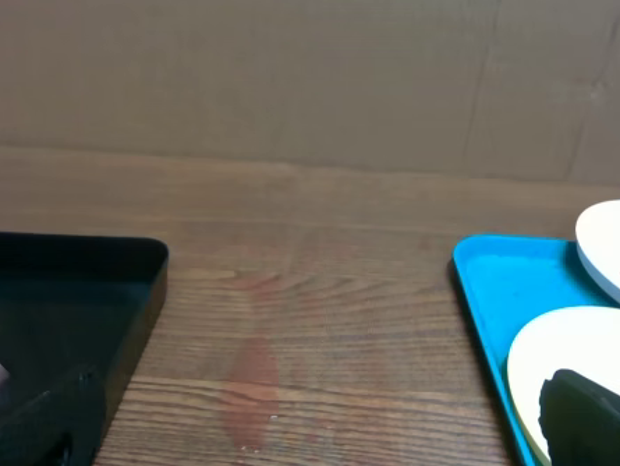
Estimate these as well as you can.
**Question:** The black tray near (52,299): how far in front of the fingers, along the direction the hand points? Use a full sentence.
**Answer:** The approach depth from the fingertips to the black tray is about 8.7 inches.

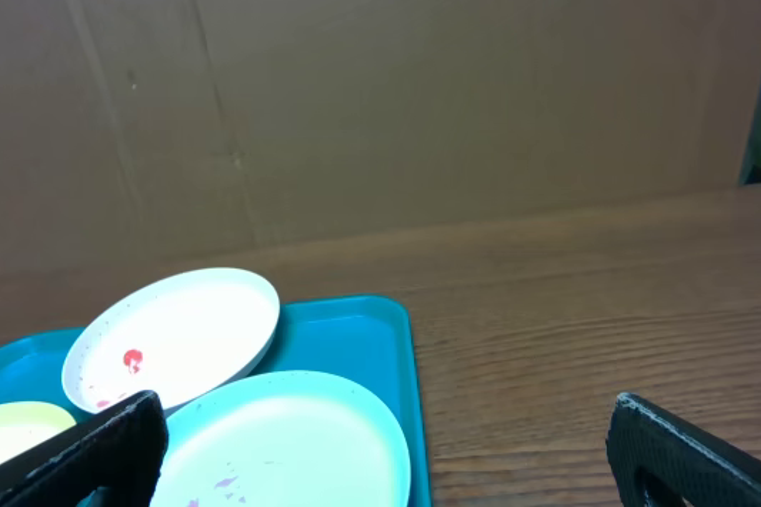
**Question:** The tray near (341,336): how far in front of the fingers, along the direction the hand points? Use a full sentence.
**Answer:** The approach depth from the fingertips to the tray is about 11.0 inches.

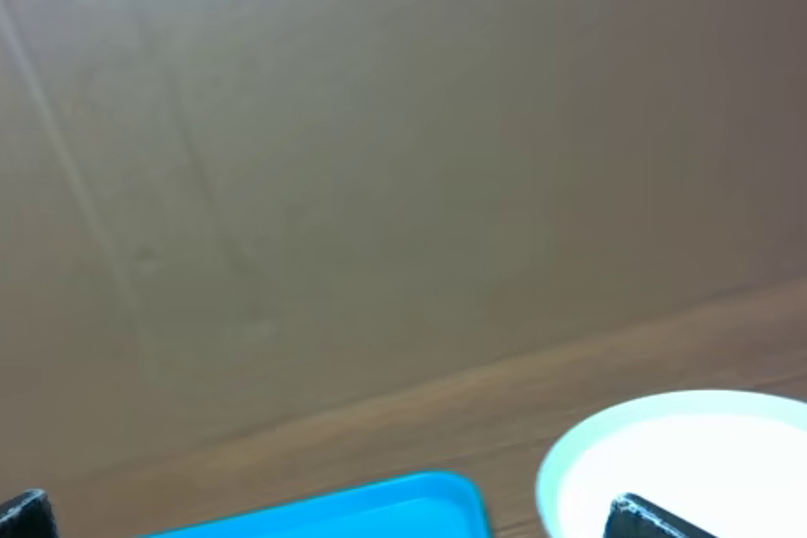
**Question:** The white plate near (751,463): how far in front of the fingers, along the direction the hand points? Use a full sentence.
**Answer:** The approach depth from the fingertips to the white plate is about 8.5 inches.

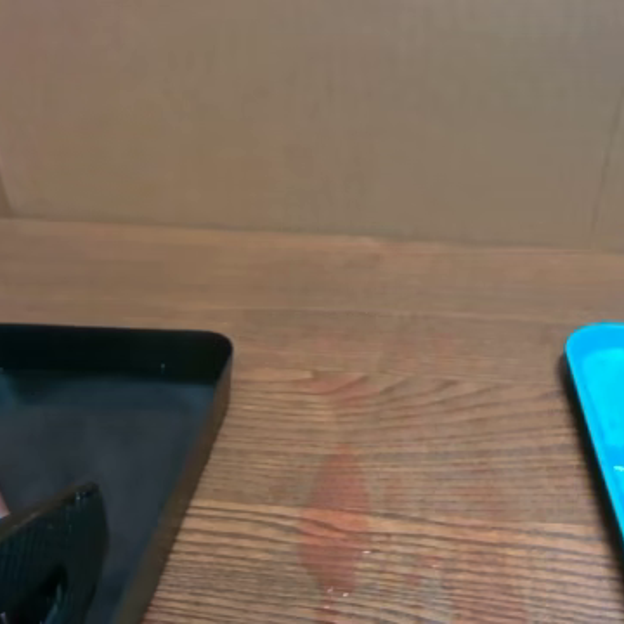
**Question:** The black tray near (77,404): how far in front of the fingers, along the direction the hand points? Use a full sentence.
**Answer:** The approach depth from the fingertips to the black tray is about 8.9 inches.

